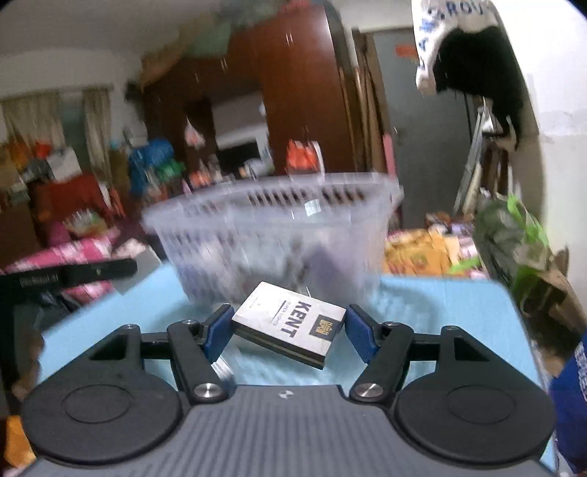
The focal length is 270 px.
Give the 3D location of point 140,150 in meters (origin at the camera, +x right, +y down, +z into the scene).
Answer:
(-1.861, -1.161, 2.858)

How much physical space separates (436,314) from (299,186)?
0.247 meters

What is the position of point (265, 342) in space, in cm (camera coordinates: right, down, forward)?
(-1.2, 4.4, 11.9)

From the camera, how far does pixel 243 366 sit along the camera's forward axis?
0.228 m

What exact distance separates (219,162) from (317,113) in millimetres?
1429

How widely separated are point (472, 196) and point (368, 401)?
1.693 meters

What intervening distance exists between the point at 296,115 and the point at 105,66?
3036 mm

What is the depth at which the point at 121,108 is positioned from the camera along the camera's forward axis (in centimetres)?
297.3

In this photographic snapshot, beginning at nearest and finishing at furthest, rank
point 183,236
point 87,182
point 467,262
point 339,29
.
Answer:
point 183,236
point 467,262
point 339,29
point 87,182

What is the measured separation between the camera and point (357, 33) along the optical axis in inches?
83.28

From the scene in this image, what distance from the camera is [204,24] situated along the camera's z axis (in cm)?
222.3

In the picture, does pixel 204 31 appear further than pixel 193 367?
Yes

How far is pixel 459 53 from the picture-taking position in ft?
2.329

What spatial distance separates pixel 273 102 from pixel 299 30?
2.475 feet

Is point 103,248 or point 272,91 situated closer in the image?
point 103,248

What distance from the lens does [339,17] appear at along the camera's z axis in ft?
6.766

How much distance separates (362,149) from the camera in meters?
2.335

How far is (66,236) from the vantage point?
2067 millimetres

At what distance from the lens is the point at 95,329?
295 millimetres

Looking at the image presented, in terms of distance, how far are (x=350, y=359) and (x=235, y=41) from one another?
117.36 inches

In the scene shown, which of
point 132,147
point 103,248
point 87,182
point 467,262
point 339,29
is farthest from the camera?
point 132,147

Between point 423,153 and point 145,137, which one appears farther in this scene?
point 145,137

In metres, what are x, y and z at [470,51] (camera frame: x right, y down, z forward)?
(0.706, -0.760, 0.695)
